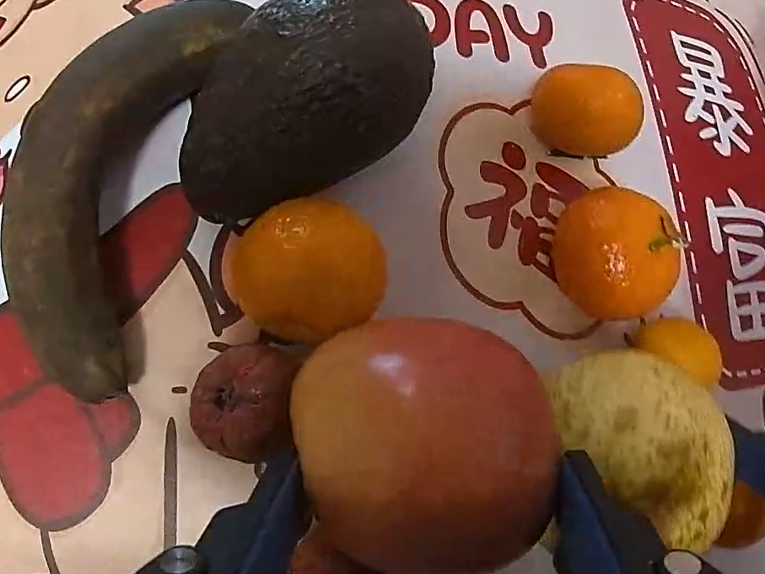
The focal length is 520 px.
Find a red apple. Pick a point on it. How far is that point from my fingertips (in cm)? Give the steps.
Where the fingertips would meet: pixel (422, 465), depth ≈ 13.1 cm
Red apple: pixel (428, 449), depth ≈ 10.1 cm
Forward = object depth − fingertip depth = 10.1 − 13.1 = -3.0 cm
Right of the fingertips ≈ 0.1 cm
Down from the fingertips ≈ -1.1 cm
Straight-line distance = √(forward² + right² + down²) = √((-3.0)² + 0.1² + (-1.1)²) = 3.2 cm
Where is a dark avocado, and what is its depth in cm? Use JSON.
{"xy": [321, 83], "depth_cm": 11.5}
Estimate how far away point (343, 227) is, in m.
0.125
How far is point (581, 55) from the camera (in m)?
0.193
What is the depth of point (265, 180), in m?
0.122
